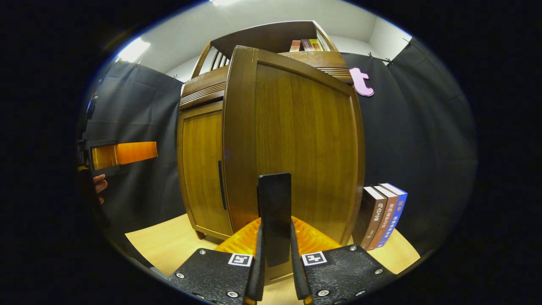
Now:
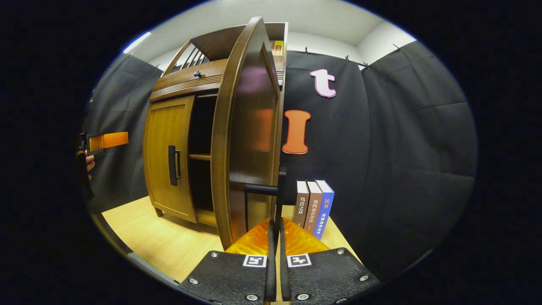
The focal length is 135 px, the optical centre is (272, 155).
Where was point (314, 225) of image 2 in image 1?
[385, 230]
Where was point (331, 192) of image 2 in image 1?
[404, 194]
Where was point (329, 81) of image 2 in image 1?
[364, 79]
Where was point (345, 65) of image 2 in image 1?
[372, 62]
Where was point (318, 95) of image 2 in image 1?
[358, 95]
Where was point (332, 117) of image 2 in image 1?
[376, 116]
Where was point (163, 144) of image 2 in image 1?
[207, 157]
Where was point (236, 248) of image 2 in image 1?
on the gripper
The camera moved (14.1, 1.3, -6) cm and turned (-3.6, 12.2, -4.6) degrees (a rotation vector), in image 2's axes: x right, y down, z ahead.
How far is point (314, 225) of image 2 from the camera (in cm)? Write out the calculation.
In image 1: (385, 230)
Lens distortion: too large to triangulate
Depth by eye: about 40.7 cm
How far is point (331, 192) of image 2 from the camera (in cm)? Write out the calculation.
In image 1: (404, 194)
Lens distortion: too large to triangulate
Depth by eye: about 38.7 cm
